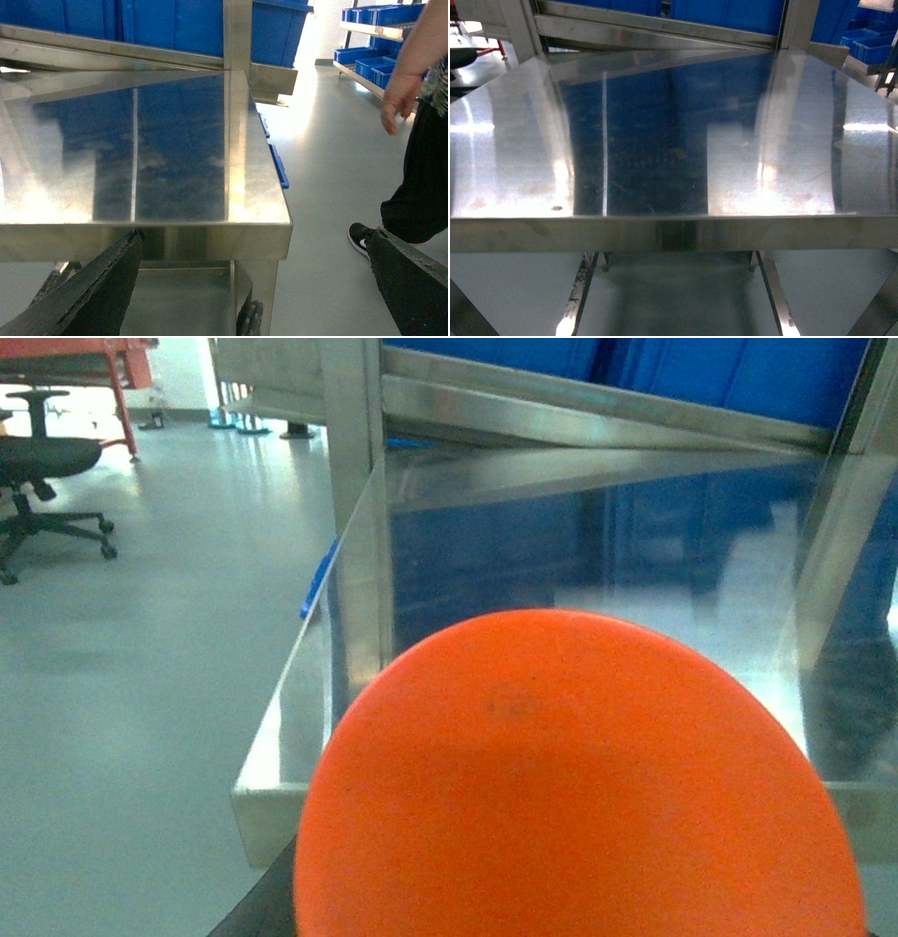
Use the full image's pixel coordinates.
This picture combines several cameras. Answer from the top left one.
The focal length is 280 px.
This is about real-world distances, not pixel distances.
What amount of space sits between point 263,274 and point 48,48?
72.4cm

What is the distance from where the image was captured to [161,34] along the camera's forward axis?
714 mm

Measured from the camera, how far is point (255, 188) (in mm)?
248

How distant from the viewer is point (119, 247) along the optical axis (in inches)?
3.52

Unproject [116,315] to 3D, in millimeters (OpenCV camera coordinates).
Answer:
(-34, 43, 84)

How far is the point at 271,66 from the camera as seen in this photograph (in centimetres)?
73.0

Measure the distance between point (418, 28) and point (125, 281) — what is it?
2.586ft

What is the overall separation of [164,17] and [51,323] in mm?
771

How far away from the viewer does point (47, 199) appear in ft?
0.762

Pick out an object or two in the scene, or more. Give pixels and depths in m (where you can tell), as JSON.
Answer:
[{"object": "person", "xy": [420, 160], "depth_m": 0.858}, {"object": "black shoe", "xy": [363, 239]}]

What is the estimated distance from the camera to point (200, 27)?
2.309 feet

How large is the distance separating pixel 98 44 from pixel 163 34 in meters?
0.163

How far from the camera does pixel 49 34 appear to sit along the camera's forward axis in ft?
2.237

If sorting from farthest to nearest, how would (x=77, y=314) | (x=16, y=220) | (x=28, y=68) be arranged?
(x=28, y=68), (x=16, y=220), (x=77, y=314)

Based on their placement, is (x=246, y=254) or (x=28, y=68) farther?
(x=28, y=68)

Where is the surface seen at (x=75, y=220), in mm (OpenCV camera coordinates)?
(-115, 35, 210)

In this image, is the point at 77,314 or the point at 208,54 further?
the point at 208,54

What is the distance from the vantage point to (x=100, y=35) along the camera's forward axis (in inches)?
29.94
